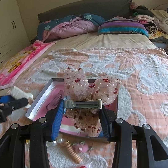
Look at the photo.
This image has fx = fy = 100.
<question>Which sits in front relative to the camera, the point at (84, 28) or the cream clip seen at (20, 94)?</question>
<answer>The nearer one is the cream clip seen at (20, 94).</answer>
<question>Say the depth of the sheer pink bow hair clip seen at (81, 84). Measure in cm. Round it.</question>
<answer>13 cm.</answer>
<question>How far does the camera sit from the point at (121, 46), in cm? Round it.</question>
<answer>Approximately 69 cm.</answer>
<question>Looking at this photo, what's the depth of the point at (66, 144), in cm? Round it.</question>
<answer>22 cm, roughly.</answer>
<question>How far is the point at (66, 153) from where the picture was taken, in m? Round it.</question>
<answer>About 0.22 m.</answer>
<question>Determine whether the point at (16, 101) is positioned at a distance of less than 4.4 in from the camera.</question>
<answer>nope</answer>
